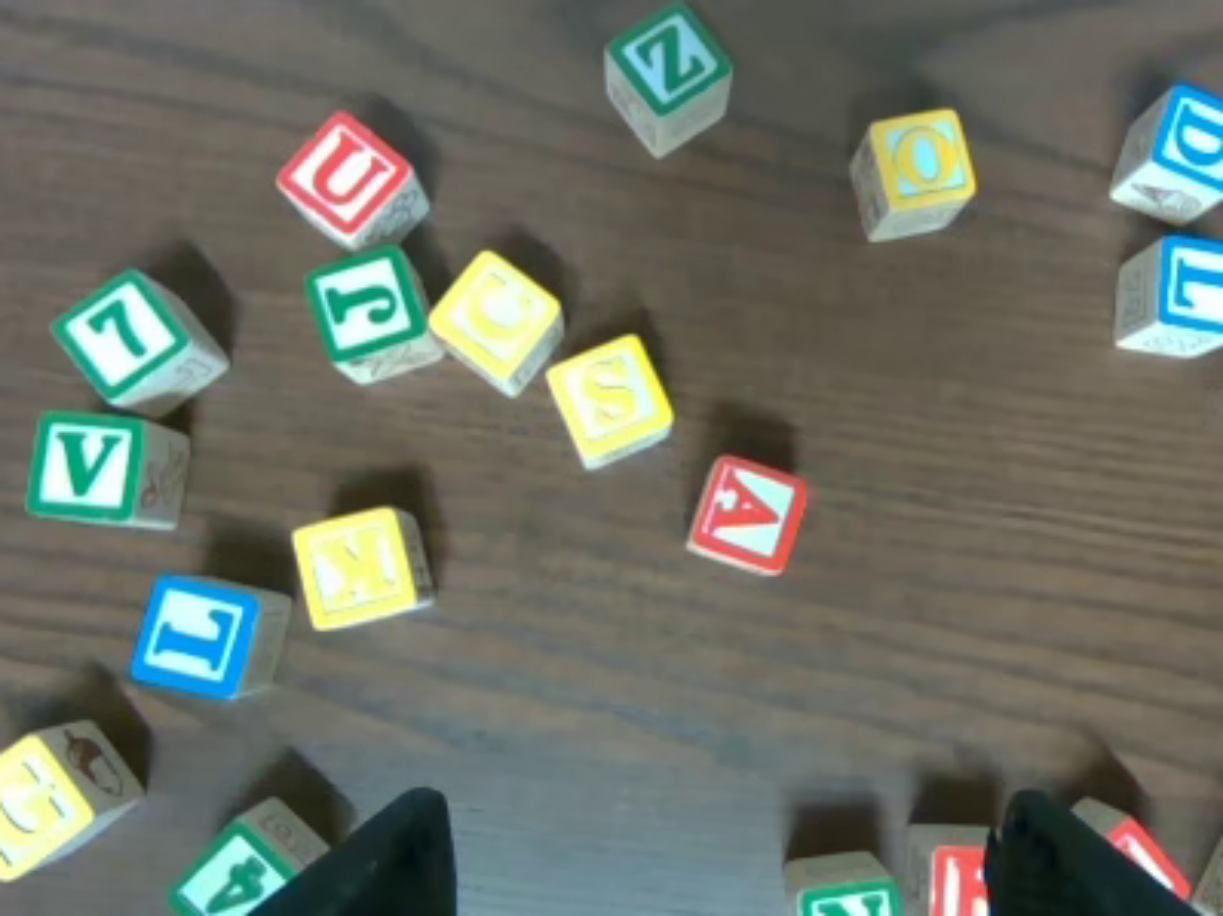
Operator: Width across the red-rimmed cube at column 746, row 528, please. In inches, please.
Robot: about 1.2 inches
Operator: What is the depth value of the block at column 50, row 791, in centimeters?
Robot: about 27.4 centimeters
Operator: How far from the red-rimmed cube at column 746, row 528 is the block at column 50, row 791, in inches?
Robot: about 8.2 inches
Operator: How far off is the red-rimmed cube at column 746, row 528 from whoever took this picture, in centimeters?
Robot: about 29.8 centimeters
